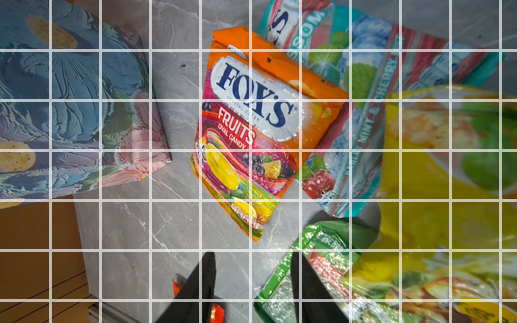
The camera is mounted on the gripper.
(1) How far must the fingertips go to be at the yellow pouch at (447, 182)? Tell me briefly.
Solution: 3.9 inches, roughly.
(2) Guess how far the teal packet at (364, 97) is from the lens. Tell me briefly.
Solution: Close to 4.5 inches.
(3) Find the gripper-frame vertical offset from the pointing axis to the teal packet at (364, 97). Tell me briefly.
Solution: Jog 2.7 inches up.
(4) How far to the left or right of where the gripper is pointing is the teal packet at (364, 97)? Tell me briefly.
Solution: My estimate is 2.7 inches to the right.
